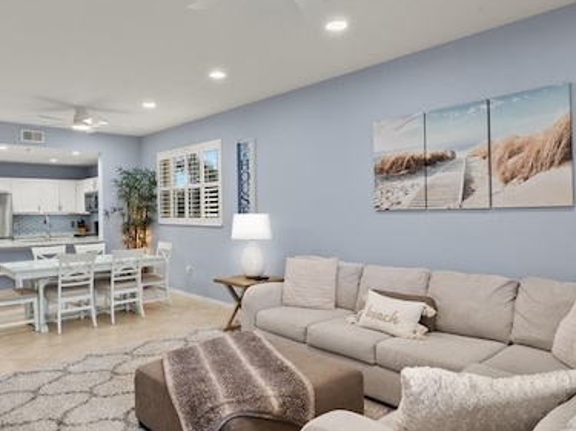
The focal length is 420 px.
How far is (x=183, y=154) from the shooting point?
6.40 metres

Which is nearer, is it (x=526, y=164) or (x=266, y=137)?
(x=526, y=164)

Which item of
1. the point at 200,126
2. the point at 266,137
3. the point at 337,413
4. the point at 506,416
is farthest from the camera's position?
the point at 200,126

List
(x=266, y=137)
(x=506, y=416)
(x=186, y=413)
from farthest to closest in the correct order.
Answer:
(x=266, y=137) > (x=186, y=413) > (x=506, y=416)

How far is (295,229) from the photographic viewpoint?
4.88 m

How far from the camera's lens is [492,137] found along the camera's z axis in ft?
11.1

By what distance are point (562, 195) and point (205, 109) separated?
4.15 metres

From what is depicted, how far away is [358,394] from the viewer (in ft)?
7.94

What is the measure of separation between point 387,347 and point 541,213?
1.50 metres

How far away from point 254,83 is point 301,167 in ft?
3.51

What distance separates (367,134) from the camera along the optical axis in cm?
418

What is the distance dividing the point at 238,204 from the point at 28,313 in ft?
9.67

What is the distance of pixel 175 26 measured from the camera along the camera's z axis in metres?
3.08

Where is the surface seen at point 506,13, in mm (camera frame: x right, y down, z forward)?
(1520, -1435, 3164)

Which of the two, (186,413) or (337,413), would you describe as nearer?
(337,413)

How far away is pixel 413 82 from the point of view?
388cm

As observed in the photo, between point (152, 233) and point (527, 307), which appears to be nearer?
point (527, 307)

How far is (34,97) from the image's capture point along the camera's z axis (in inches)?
183

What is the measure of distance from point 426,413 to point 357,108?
347 cm

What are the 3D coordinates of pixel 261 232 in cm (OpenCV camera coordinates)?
(-31, 19, 460)

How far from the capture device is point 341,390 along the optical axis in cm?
232

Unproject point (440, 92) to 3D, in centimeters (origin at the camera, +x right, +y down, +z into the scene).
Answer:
(126, -104, 371)

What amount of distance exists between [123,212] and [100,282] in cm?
226
